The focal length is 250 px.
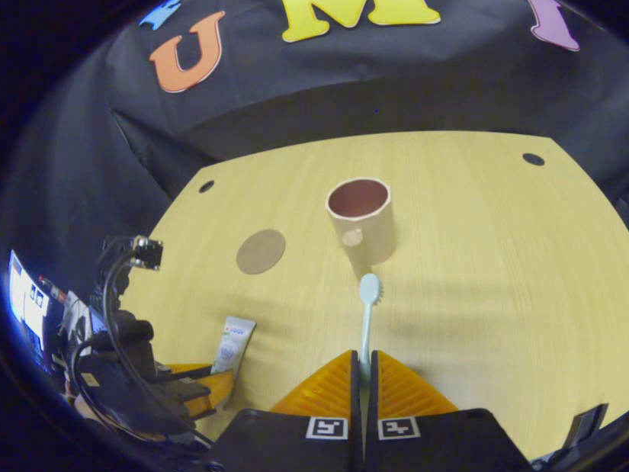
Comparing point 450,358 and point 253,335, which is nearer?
point 450,358

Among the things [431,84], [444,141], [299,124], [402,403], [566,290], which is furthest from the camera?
[299,124]

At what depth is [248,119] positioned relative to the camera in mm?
596

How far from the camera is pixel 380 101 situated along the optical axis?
483mm

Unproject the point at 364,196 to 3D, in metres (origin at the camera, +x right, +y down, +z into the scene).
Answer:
(0.065, -0.061, 0.322)

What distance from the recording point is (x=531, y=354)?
16.2 centimetres

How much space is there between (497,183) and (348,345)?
40.1cm

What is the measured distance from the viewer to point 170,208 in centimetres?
68.4

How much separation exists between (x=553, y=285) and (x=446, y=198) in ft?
0.779

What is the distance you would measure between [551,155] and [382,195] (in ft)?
1.616

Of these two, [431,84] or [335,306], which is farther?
[431,84]

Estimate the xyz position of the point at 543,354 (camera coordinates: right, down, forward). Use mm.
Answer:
(254, 155, 153)

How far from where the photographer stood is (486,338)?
202mm

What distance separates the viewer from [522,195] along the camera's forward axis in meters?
0.308

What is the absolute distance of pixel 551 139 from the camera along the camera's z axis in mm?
373

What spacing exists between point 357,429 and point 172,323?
0.436 metres

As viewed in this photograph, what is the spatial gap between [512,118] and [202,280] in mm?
808

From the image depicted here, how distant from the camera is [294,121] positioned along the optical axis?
23.15 inches

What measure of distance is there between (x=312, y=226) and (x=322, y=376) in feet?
1.063

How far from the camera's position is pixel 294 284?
1.136ft

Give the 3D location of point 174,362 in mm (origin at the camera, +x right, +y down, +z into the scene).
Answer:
(-257, 234, 317)

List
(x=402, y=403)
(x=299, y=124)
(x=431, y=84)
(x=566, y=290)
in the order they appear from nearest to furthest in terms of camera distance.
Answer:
1. (x=402, y=403)
2. (x=566, y=290)
3. (x=431, y=84)
4. (x=299, y=124)

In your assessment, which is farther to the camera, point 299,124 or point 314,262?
point 299,124
